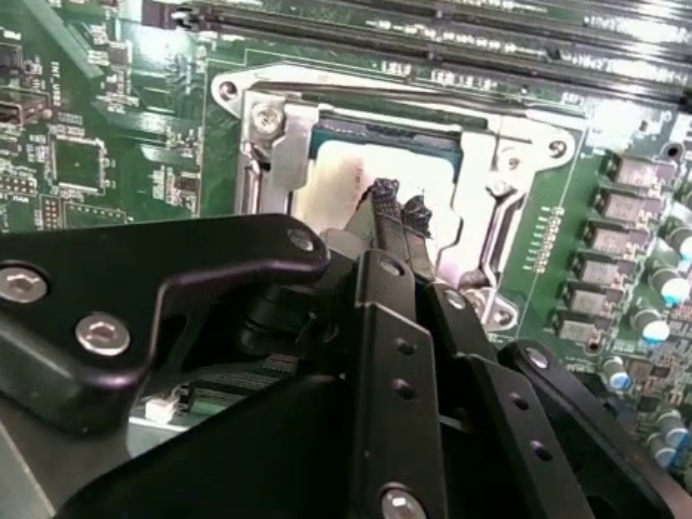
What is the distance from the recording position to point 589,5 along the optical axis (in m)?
0.149

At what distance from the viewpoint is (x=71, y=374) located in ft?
0.214

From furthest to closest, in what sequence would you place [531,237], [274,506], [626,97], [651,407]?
[651,407]
[531,237]
[626,97]
[274,506]

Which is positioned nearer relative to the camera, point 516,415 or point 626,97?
point 516,415

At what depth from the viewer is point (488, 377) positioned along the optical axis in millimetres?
96

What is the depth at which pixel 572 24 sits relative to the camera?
0.496ft

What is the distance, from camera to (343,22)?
0.508 feet

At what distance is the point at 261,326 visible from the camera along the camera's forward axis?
107mm

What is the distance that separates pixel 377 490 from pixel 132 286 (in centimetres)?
4.3

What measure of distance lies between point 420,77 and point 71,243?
108 millimetres

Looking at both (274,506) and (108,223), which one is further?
(108,223)

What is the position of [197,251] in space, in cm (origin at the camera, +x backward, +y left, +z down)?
(-9.5, 2.4, -0.1)

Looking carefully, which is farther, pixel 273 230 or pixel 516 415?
pixel 273 230

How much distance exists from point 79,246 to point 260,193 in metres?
0.092

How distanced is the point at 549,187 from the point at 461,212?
0.088 ft

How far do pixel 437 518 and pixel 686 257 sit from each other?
0.140m

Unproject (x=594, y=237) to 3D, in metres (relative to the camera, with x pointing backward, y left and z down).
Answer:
(-0.170, -0.072, -0.006)

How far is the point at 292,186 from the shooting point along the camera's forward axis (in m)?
0.169

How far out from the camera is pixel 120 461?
2.73 inches

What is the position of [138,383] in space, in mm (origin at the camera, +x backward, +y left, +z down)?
(-70, 25, 15)

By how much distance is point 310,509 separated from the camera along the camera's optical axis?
67mm

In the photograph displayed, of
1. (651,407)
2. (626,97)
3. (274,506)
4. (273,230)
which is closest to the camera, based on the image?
(274,506)

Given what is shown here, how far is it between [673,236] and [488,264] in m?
0.054
